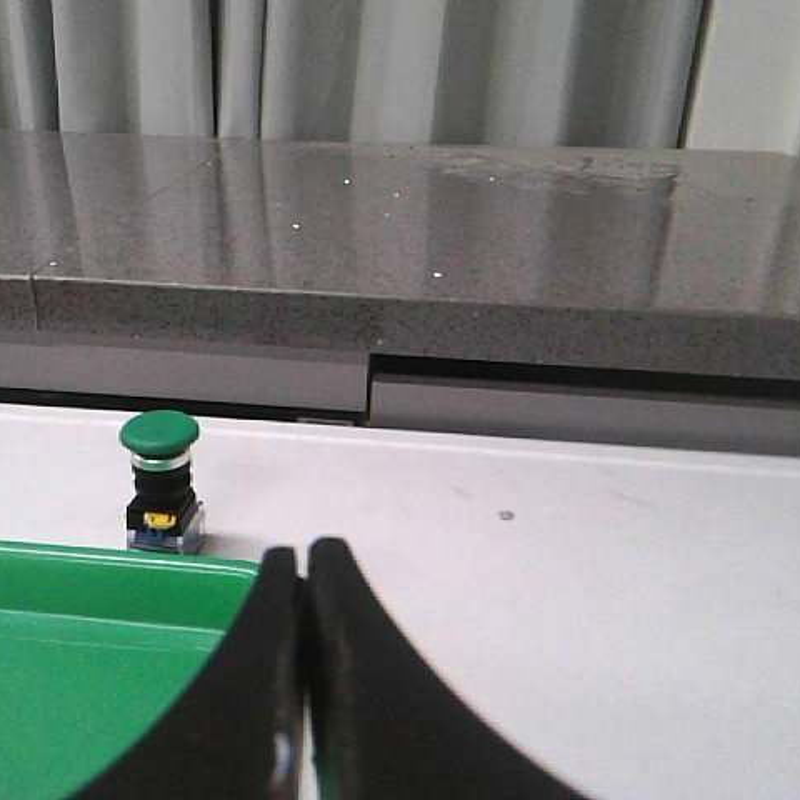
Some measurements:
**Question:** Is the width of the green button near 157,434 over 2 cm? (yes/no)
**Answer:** Yes.

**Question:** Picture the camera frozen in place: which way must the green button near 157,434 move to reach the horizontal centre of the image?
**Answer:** right

